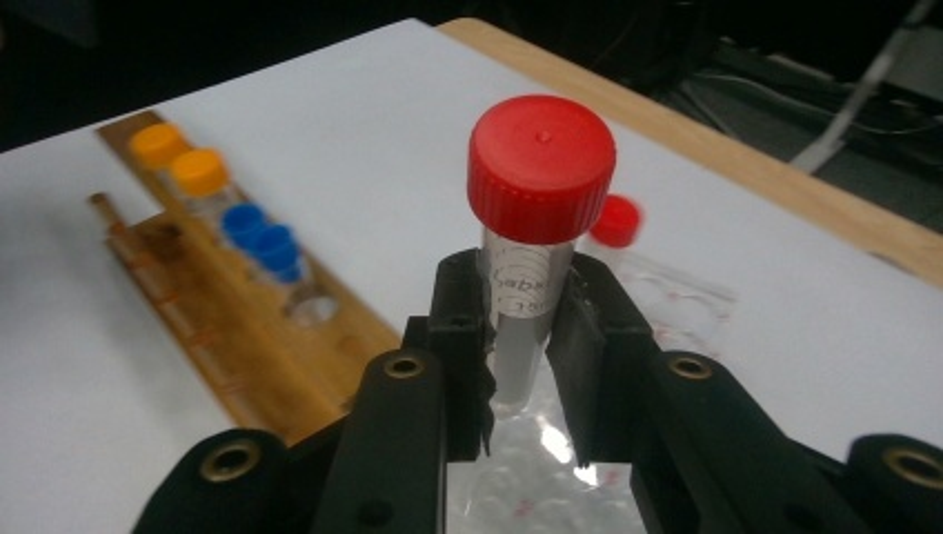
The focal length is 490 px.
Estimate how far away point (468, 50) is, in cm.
55.1
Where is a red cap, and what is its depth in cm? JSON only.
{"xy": [541, 150], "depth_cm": 5.4}
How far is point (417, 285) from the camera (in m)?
0.32
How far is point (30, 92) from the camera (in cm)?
65.2
